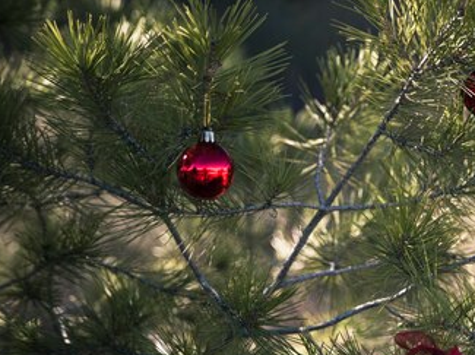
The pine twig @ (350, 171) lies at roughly 61.5 inches from the camera.
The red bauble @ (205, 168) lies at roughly 56.5 inches from the camera.
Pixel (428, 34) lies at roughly 57.6 inches from the camera.
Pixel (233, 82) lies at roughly 57.5 inches from the camera.
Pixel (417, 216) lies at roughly 59.2 inches from the camera.
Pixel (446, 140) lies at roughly 61.8 inches from the camera.
